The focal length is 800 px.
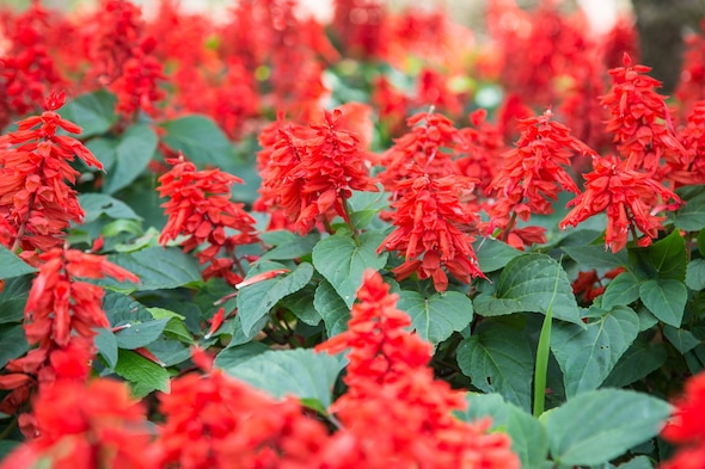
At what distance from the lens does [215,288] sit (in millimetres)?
2565

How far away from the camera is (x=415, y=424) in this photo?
4.11ft

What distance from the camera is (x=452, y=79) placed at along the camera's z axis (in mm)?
6161

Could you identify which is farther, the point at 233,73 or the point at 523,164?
the point at 233,73

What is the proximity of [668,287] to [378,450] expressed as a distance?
4.37ft

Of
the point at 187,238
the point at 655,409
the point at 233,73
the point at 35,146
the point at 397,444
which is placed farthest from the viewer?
the point at 233,73

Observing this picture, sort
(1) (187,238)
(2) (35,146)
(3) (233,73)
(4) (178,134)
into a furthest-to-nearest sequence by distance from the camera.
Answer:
(3) (233,73) > (4) (178,134) > (1) (187,238) > (2) (35,146)

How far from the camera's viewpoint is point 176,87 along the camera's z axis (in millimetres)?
5190

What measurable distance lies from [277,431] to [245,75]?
410 centimetres

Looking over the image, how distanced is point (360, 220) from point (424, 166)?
28cm

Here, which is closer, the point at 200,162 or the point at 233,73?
the point at 200,162

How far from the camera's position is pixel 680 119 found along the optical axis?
3902 millimetres

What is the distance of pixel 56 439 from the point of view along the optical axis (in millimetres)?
1304

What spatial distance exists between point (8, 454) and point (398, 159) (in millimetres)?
1389

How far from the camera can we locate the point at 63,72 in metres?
5.37

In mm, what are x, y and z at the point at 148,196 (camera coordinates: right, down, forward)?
(-877, -165, 3444)

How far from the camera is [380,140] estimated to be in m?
5.14

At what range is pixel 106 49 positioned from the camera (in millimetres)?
3459

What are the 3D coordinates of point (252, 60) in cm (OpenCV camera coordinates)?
(-71, -125, 570)

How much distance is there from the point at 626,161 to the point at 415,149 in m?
0.64

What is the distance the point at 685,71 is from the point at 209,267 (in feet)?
10.2

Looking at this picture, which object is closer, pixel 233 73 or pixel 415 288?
pixel 415 288

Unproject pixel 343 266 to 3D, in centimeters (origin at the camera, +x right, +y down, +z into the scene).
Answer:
(-2, 9, 213)
